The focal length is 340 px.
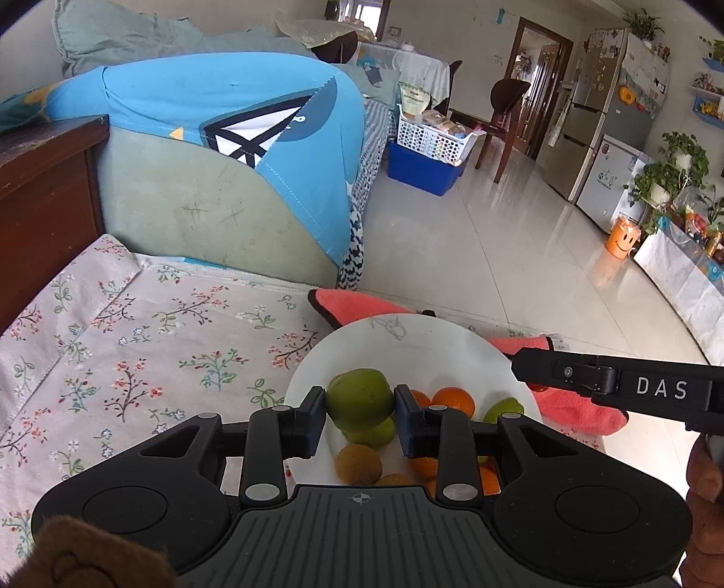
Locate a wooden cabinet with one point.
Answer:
[41, 204]

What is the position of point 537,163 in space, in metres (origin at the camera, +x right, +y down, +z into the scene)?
(2.063, -1.763, 3.341)

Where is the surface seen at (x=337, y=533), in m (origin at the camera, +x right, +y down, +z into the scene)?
(-0.004, 0.038, 0.050)

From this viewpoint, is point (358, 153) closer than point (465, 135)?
Yes

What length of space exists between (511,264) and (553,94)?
3.892 meters

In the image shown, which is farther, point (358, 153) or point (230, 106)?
point (358, 153)

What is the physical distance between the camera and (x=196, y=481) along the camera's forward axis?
59 millimetres

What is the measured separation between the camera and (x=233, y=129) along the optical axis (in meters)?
0.268

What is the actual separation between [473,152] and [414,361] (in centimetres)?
274.5

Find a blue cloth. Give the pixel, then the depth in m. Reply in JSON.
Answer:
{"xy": [235, 136], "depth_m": 0.273}

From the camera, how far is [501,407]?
0.234 m

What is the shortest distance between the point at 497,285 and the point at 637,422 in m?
0.675

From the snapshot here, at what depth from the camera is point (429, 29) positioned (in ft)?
10.253

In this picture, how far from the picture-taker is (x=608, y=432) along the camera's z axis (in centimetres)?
26.2

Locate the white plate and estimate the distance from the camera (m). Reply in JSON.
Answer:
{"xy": [430, 353], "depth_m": 0.288}

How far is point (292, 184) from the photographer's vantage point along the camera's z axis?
0.303 meters

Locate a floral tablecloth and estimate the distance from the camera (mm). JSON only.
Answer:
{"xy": [136, 362], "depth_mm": 240}

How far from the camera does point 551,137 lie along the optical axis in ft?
9.110

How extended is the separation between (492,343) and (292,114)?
28.2 cm

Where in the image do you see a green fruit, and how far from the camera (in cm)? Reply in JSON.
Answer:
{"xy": [360, 398], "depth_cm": 13.5}

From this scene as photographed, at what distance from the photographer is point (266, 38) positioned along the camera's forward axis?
0.954m

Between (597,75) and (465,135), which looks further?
(597,75)
